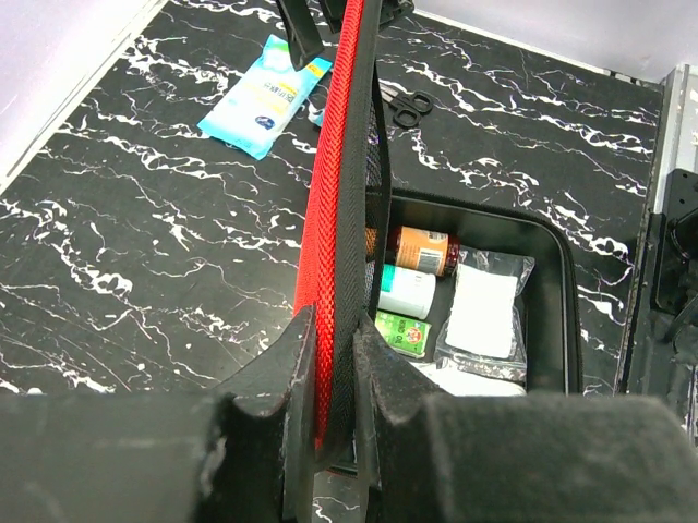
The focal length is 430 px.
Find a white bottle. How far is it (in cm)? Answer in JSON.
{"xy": [408, 289], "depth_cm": 40.9}
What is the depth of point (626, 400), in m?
0.034
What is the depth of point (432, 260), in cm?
42.9
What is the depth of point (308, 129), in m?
0.539
